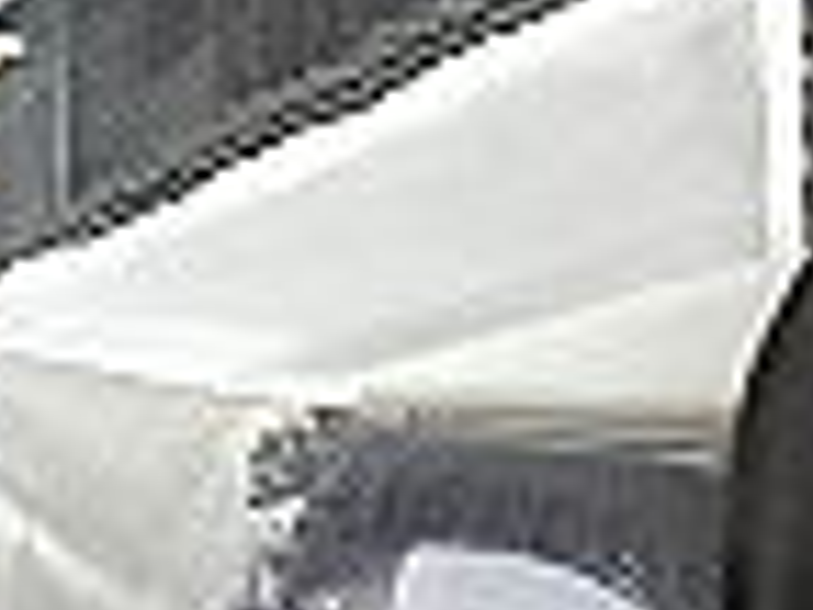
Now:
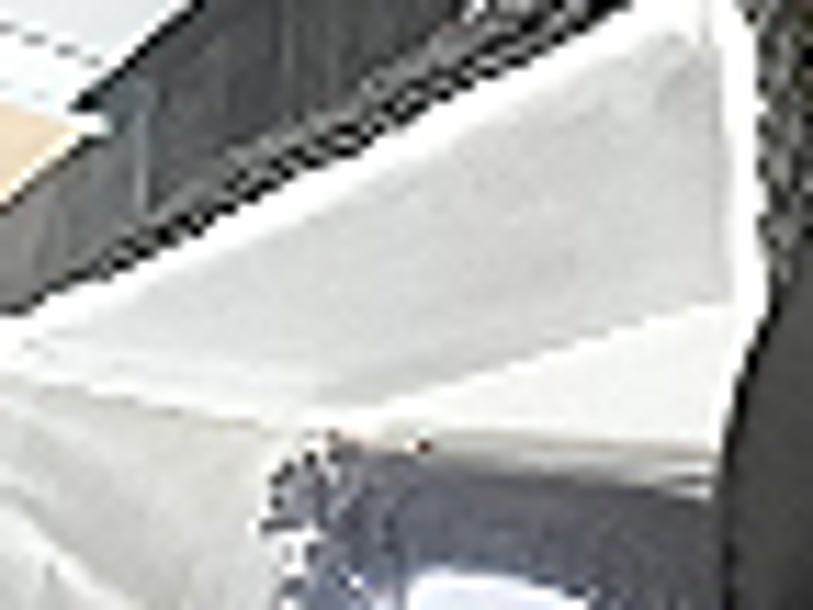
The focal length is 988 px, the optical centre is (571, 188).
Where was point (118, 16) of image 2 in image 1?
out of view
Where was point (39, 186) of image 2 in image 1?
out of view
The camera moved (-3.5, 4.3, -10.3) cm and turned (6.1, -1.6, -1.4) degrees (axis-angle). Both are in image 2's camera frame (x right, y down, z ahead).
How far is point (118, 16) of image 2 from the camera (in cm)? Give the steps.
Match in image 1: out of view, so can't triangulate
Depth: about 188.0 cm
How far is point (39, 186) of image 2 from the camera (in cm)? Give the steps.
Match in image 1: out of view, so can't triangulate
Depth: about 235.8 cm
